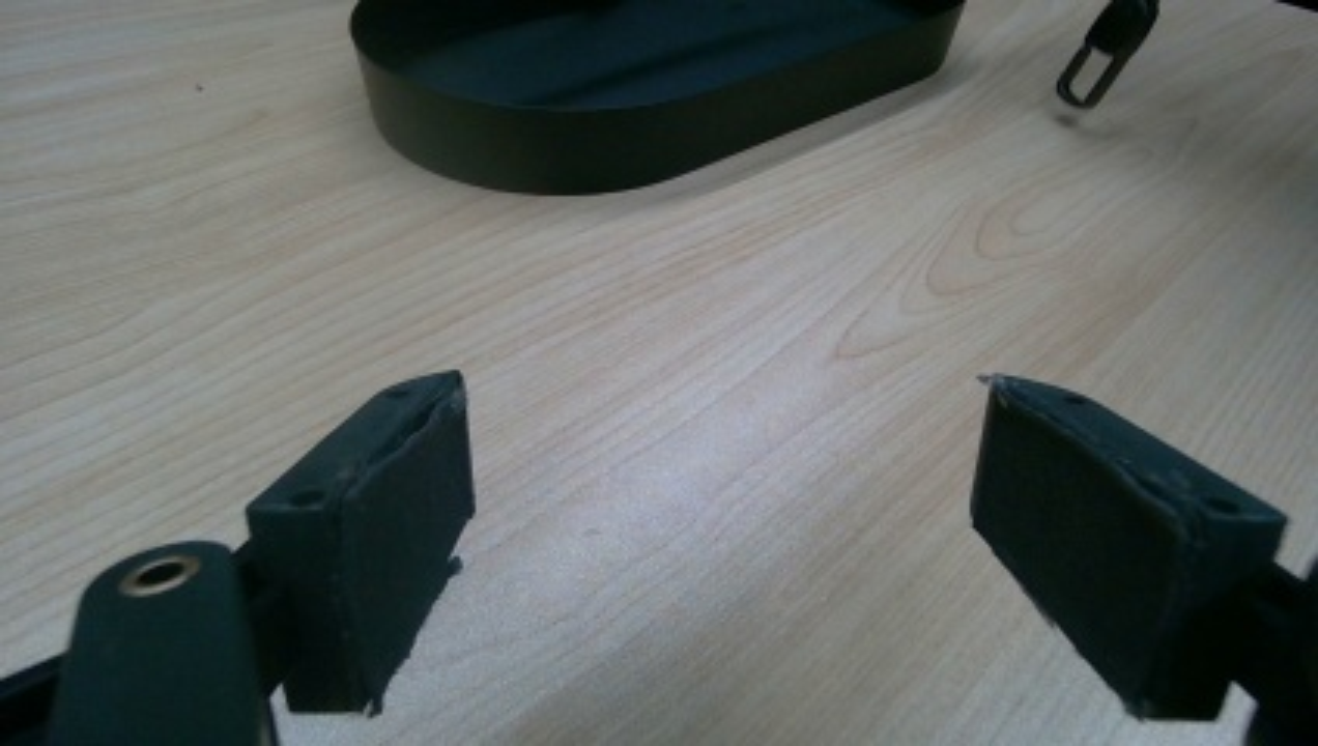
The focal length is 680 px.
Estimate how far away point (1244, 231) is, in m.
0.24
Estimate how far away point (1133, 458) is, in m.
0.07
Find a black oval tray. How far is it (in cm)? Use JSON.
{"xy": [617, 125], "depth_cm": 22.0}
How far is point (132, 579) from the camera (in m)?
0.06
